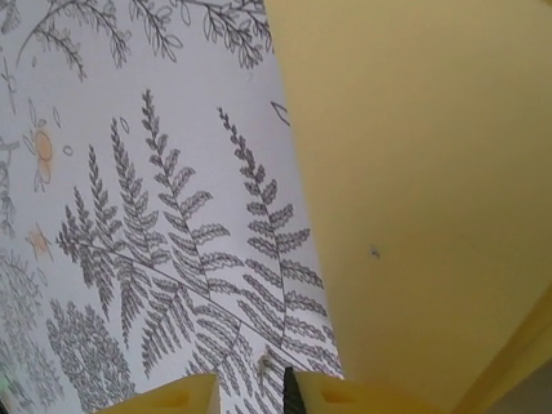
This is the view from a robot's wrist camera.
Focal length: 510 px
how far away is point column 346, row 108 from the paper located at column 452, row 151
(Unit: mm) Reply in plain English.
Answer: Around 20 millimetres.
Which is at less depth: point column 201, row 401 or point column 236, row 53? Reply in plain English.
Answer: point column 201, row 401
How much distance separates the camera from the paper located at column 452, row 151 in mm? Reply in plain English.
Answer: 77 millimetres, roughly.
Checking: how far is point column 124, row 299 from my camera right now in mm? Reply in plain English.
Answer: The camera is 164 millimetres from point column 124, row 299.
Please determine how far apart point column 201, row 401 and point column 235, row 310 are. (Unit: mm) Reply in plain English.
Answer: It's about 50 millimetres.
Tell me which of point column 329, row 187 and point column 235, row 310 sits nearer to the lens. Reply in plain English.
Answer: That would be point column 329, row 187.
